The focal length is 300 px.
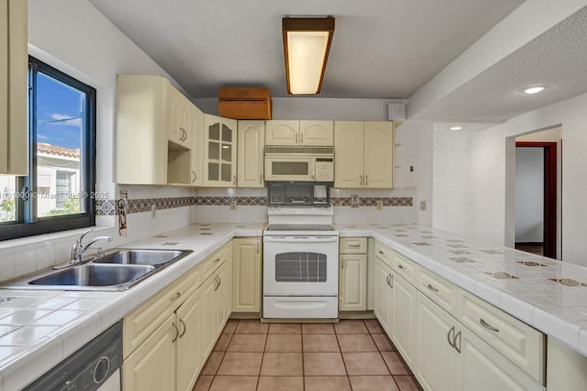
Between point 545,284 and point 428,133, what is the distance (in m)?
2.68

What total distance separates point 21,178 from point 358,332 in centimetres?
271

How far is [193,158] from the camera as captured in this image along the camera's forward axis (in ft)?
8.90

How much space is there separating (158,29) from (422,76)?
2.29 meters

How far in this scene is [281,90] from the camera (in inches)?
131

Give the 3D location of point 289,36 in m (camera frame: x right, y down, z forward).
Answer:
(-0.03, -1.04, 1.98)

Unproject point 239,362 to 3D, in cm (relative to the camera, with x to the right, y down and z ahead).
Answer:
(-41, 127, 228)

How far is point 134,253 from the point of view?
6.36 feet

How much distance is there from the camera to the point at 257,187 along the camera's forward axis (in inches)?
137

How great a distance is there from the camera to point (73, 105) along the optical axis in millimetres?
1883

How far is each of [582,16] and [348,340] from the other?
103 inches

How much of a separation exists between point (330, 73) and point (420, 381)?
8.35ft

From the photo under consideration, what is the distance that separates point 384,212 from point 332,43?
2.11m

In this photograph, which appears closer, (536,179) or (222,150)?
(222,150)

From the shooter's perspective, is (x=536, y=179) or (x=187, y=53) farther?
(x=536, y=179)

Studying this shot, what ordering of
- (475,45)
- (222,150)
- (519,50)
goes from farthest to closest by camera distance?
(222,150) > (475,45) > (519,50)

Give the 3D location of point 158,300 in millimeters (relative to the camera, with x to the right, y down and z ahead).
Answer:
(-612, 477, 1365)

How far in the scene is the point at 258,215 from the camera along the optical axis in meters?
3.64

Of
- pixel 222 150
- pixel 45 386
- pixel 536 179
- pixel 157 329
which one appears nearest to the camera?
pixel 45 386

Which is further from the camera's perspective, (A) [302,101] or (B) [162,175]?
(A) [302,101]

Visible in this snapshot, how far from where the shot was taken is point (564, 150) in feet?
9.91

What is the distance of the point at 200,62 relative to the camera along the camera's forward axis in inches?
103

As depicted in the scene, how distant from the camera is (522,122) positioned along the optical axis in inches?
144
